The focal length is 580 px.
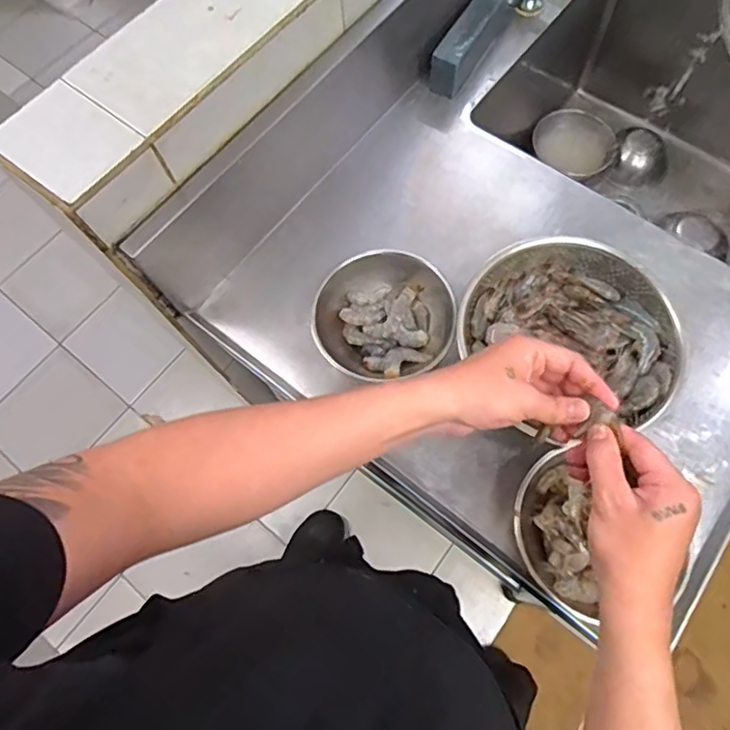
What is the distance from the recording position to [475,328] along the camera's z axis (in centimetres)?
70.5

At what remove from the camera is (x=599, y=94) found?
1.351 metres

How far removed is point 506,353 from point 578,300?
298mm

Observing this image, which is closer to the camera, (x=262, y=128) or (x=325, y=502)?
(x=262, y=128)

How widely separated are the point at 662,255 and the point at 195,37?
0.647 meters

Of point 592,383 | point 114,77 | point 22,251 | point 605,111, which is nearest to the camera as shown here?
point 592,383

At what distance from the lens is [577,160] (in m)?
1.242

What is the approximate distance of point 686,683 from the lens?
1.380 metres

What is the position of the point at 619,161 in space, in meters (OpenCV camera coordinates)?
(0.565, -0.453, 1.241)

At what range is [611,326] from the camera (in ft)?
2.294

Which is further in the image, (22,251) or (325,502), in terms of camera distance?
(22,251)

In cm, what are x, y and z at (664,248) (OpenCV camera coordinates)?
(41.0, -16.1, 77.1)

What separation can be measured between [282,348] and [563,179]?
0.472 metres

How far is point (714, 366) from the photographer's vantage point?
743mm

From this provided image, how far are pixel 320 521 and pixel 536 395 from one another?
120.7 centimetres

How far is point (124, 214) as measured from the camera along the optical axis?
62.4 cm

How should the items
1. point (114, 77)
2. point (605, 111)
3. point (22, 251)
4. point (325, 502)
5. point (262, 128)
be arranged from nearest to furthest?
point (114, 77)
point (262, 128)
point (605, 111)
point (325, 502)
point (22, 251)

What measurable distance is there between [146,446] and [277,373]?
1.131 ft

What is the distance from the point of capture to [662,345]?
2.214ft

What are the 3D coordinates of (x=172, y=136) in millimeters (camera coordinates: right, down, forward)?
(-206, -246, 612)

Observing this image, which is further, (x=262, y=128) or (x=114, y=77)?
(x=262, y=128)

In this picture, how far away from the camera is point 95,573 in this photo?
397mm

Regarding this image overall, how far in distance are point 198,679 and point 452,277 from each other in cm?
60.3
